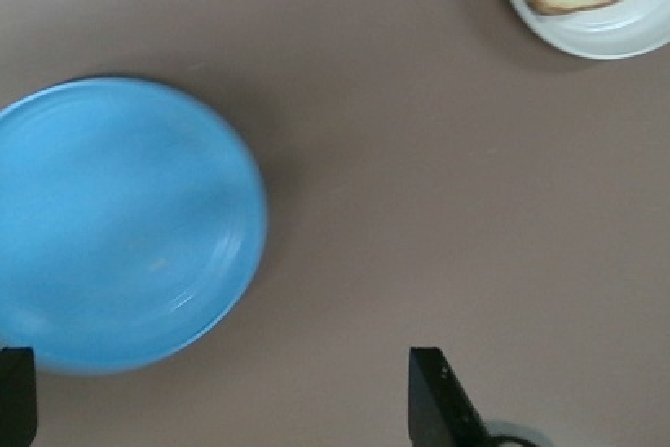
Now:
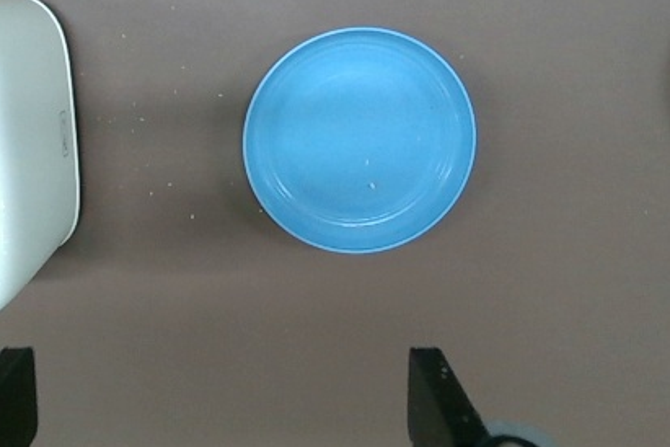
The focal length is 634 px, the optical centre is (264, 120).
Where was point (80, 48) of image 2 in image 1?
out of view
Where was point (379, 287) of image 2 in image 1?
[225, 360]
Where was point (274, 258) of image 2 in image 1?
[84, 385]
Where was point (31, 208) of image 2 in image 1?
out of view
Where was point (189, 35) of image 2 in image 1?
out of view
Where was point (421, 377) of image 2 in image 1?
on the gripper
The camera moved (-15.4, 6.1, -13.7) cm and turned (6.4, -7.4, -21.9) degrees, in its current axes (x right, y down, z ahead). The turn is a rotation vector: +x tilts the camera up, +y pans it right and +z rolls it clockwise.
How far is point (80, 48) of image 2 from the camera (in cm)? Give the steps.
Same point in image 1: out of view, so can't triangulate
Depth by eye ≈ 54.7 cm
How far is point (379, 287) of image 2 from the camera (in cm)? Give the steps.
Same point in image 1: (225, 360)
Lens distortion: small
Without the rotation = (225, 360) rotated by (-6.4, 7.4, 21.9) degrees = (201, 422)
Shift in x = 201 - 379 = -178 px
Pixels from centre = 201 - 264 = -63 px
Depth = (focal length * move right - pixels from centre * move ahead) / shift = (634 * (-15.4) - (-63) * (-13.7)) / (-178) = (-9763.6 - 863.1) / (-178) = -10626.7 / (-178) = 59.7 cm
